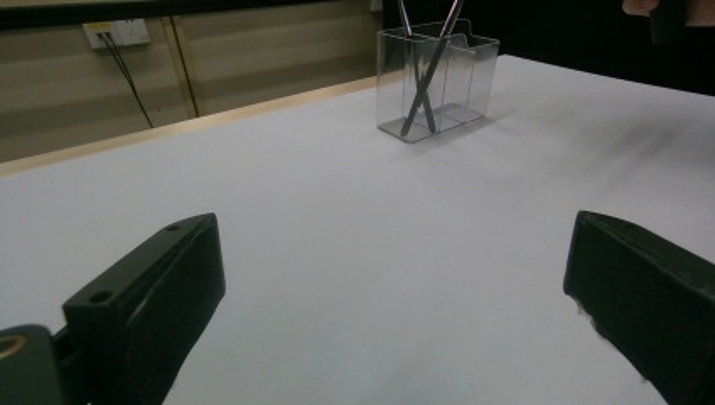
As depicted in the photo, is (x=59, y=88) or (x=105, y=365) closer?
(x=105, y=365)

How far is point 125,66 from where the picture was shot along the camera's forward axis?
122.2cm

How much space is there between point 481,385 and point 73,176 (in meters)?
0.374

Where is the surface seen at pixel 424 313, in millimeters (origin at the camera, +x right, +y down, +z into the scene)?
(37, 61, 204)

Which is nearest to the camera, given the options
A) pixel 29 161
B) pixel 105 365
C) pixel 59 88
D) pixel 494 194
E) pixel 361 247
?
pixel 105 365

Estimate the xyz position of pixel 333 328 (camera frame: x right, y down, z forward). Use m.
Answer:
(-0.014, 0.067, 0.197)

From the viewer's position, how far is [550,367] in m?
0.176

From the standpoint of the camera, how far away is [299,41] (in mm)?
1541

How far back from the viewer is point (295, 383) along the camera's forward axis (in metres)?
0.171

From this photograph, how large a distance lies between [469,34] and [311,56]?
1325 millimetres

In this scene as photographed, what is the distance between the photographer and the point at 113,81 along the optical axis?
1219 mm

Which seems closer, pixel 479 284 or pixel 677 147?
pixel 479 284

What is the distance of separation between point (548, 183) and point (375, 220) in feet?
0.522

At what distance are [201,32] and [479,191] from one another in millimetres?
1356

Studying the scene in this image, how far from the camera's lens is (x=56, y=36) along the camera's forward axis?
108.6 cm

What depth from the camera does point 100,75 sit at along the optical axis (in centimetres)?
119.0

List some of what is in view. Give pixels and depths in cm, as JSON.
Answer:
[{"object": "holder", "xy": [434, 80], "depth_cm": 35.5}]

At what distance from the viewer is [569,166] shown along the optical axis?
1.103ft
